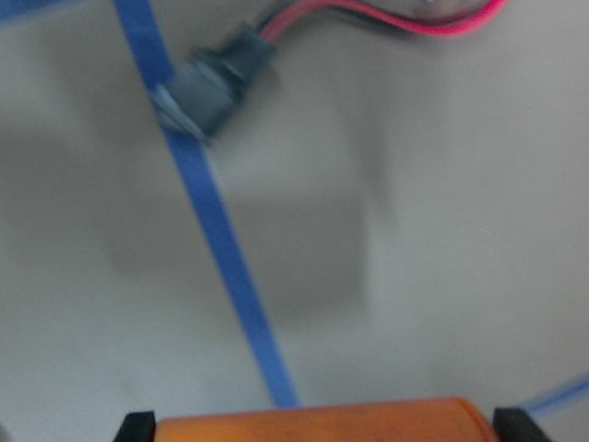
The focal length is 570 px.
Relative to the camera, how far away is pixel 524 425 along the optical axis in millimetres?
135

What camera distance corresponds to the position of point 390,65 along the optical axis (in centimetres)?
20.0

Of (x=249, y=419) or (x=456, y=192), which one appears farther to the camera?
(x=456, y=192)

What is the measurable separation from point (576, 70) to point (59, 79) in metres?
0.189

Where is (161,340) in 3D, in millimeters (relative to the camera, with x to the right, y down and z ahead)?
(-51, 45, 213)

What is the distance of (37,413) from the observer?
21.0 cm

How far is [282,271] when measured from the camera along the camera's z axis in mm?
217

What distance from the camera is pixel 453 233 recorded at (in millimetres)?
233

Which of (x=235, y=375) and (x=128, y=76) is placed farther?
(x=235, y=375)

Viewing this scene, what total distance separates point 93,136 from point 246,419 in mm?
100

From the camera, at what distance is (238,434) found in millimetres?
142

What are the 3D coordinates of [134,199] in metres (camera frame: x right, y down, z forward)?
(-0.055, -0.007, 0.192)

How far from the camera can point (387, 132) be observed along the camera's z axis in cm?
20.9

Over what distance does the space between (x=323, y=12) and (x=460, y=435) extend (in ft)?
0.437

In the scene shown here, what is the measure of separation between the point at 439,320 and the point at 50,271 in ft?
0.518

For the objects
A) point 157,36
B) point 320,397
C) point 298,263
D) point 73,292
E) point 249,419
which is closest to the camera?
point 249,419

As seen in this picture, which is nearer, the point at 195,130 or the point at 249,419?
the point at 249,419

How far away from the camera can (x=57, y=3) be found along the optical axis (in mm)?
165

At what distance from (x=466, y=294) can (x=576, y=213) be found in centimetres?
5.9

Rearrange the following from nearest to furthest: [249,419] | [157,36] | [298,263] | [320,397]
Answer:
1. [249,419]
2. [157,36]
3. [298,263]
4. [320,397]

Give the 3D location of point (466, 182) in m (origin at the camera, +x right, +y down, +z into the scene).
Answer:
(0.068, -0.015, 0.226)

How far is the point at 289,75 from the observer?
191 millimetres
